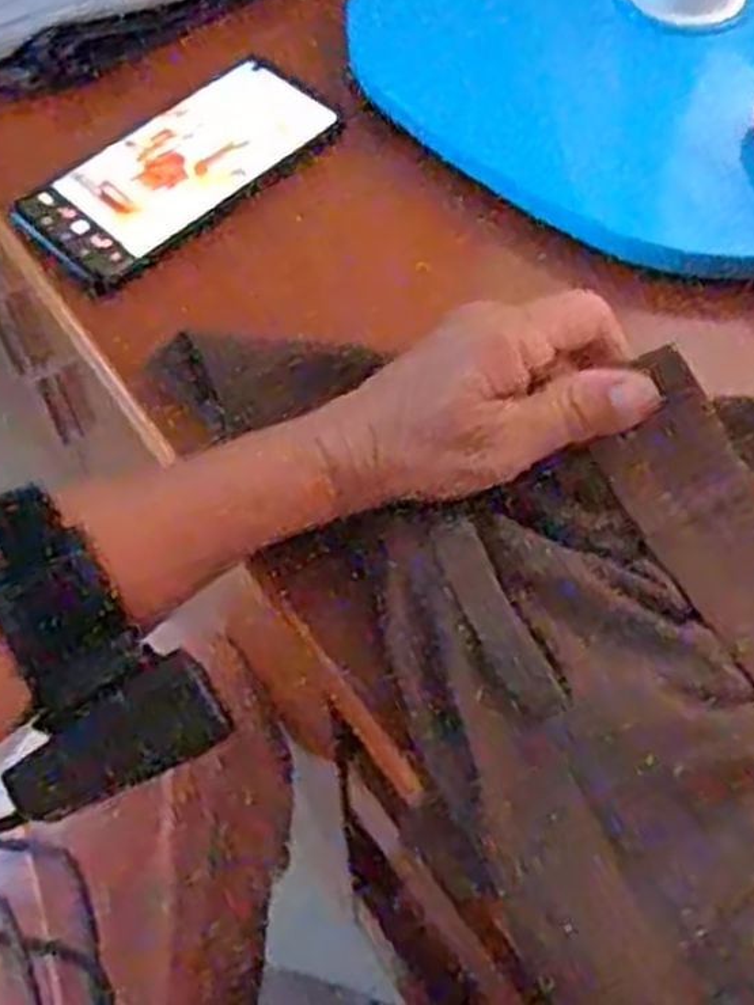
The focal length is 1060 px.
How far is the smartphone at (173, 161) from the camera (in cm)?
52.6
